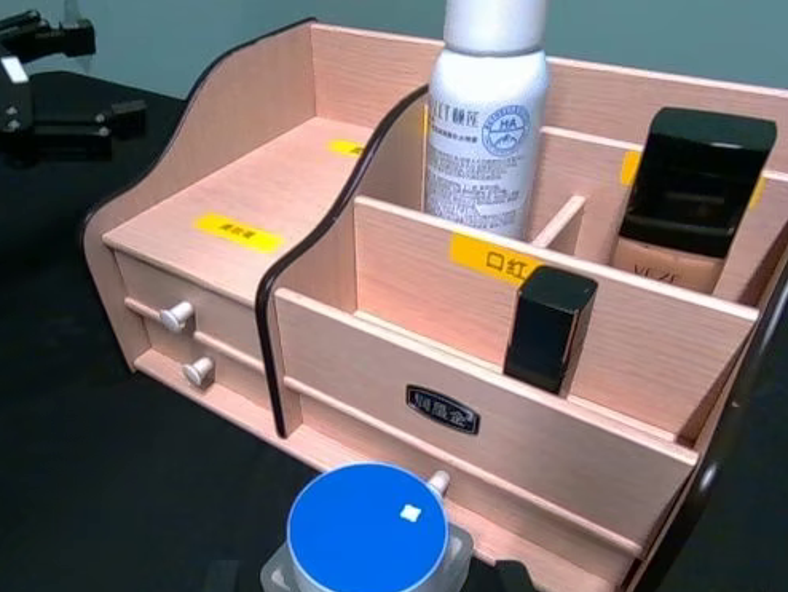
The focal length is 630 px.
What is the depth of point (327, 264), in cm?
27.2
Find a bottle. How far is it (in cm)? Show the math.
Location: (488, 82)
Endpoints: (429, 104), (541, 119)
Size in the image = √((541 - 429)² + (119 - 104)²) = 113 px
Real size ≈ 4.2 cm
Distance from the camera = focal length · real size / size in the image = 630 · 4.2 / 113 = 23.4 cm
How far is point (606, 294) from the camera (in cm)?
22.4
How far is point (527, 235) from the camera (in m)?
0.294
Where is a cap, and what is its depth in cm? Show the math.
Location: (480, 26)
Endpoints: (445, 26), (544, 26)
Size in the image = 544 - 445 = 99 px
Real size ≈ 3.3 cm
Distance from the camera = focal length · real size / size in the image = 630 · 3.3 / 99 = 21.0 cm
